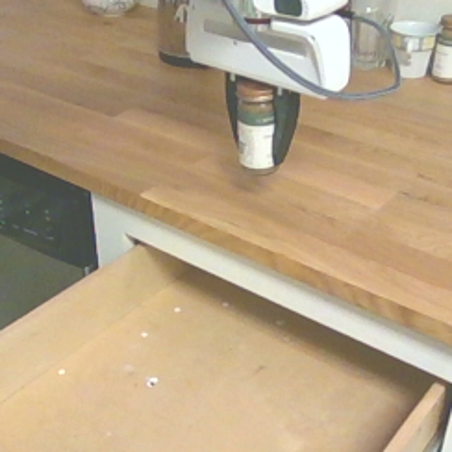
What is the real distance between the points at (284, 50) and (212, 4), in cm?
10.2
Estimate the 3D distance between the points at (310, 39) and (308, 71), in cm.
3.3
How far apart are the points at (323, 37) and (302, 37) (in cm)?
3.0
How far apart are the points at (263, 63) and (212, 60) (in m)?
0.075
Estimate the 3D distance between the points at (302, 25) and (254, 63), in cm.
8.7
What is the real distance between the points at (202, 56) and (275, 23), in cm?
12.6
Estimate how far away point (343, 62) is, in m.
0.696
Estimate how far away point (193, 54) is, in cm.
81.1
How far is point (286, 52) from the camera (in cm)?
71.6
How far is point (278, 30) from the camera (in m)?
0.709
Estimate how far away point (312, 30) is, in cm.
67.3
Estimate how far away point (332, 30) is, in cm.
67.8
